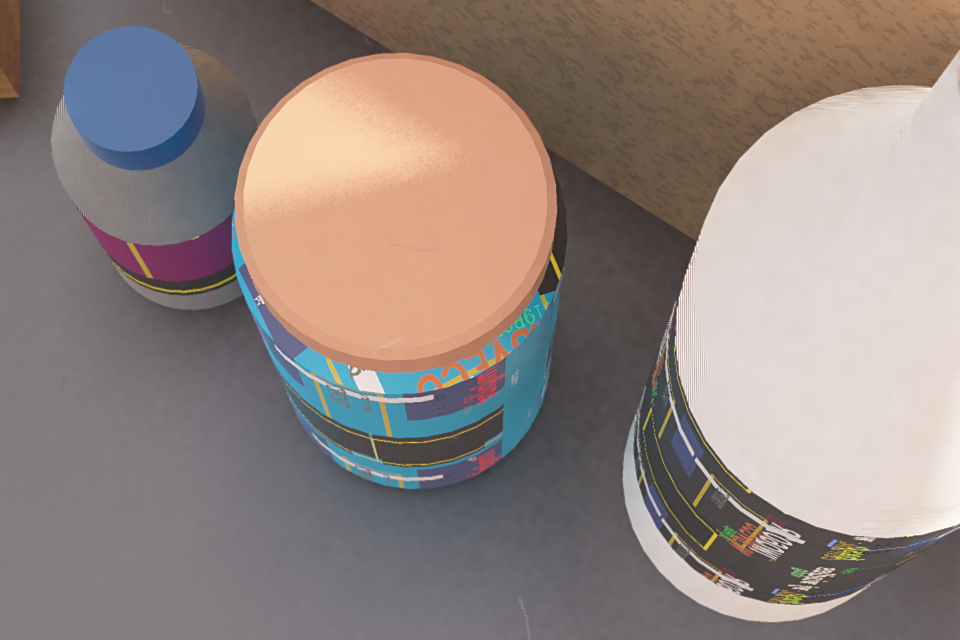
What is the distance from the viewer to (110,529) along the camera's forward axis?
521mm

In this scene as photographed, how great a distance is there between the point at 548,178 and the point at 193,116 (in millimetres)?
93

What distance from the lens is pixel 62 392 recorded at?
530mm

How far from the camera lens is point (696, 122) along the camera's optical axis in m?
0.466

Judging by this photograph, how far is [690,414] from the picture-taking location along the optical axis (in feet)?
1.236

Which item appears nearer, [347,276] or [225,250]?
[347,276]

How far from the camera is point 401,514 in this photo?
52.2 cm

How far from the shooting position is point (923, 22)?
35.9 cm

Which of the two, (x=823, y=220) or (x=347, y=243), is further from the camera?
(x=347, y=243)

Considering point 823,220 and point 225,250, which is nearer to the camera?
point 823,220

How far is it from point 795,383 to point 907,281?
36mm

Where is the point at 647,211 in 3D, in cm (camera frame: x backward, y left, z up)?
(-54.3, -4.6, 3.0)

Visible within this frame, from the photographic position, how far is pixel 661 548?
49.3 cm

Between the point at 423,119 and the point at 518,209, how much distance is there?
0.027 m

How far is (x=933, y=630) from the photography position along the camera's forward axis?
1.685 feet

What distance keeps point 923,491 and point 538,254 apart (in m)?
0.098

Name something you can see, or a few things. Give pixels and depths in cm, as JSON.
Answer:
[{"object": "jar", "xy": [403, 264], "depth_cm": 39.3}]

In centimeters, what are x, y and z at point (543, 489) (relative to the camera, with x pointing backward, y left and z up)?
(-52.3, -1.7, -4.5)
